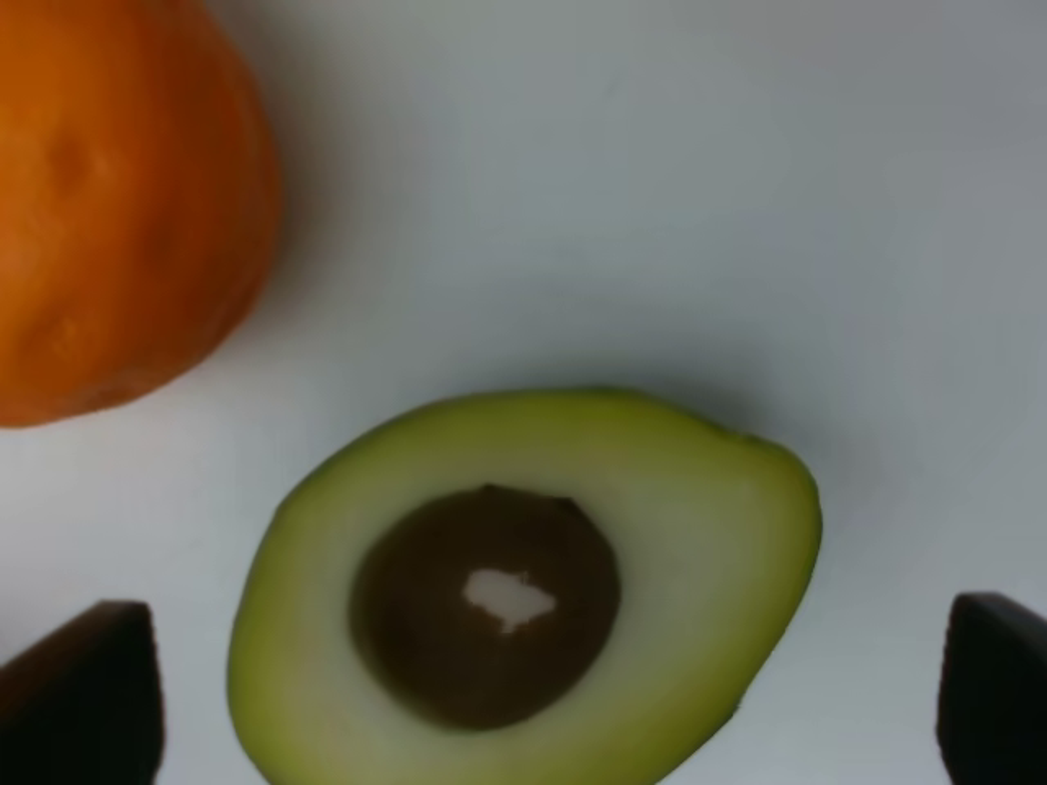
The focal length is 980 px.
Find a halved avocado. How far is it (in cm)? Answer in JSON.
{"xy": [527, 591], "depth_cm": 14.0}
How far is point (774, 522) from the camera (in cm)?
14.9
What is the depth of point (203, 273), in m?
0.13
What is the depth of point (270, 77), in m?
0.17
